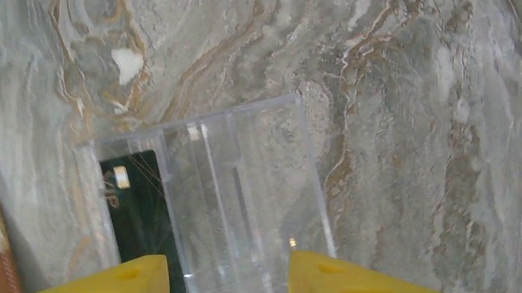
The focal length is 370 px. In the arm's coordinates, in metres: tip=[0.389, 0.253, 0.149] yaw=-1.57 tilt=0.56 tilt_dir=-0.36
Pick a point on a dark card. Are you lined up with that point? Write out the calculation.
Dark card: pixel (134, 194)
Spot straight below the gripper: (181, 207)
Error right in the image ≈ -0.027 m
Error up in the image ≈ 0.011 m
Image right, in the arm's axes = (cos(yaw), sin(yaw)) = (cos(-1.57), sin(-1.57)) = (0.001, -1.000)
Image up, in the arm's axes = (-sin(yaw), cos(yaw)) = (1.000, 0.001)
Move = error right × image right + error up × image up = -0.027 × (0.001, -1.000) + 0.011 × (1.000, 0.001) = (0.011, 0.027) m
Target = tip + move = (0.389, 0.253) + (0.011, 0.027) = (0.400, 0.280) m
Distance to move = √(0.011² + 0.027²) = 0.029 m
Lined up (within 0.02 m)? 0.029 ≥ 0.02, so no
